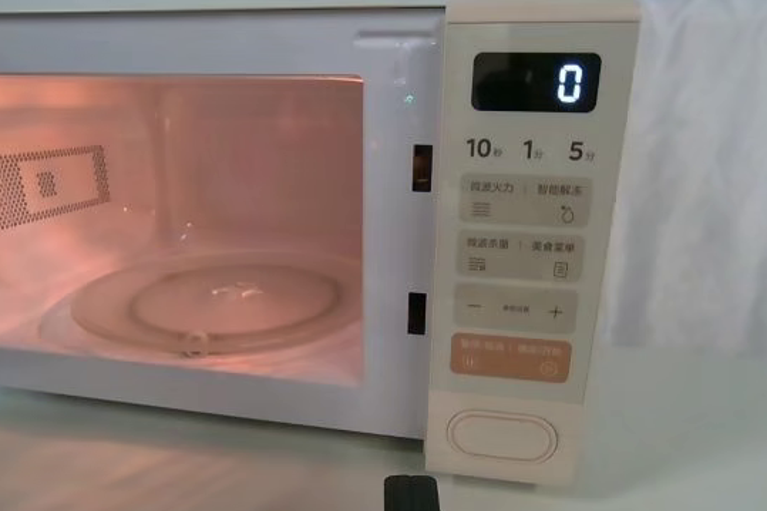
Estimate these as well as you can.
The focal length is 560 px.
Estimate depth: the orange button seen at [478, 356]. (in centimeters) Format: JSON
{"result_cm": 28.2}
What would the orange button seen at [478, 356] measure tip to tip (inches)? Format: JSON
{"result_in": 2.3}
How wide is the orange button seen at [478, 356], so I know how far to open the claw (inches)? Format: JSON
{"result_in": 0.8}
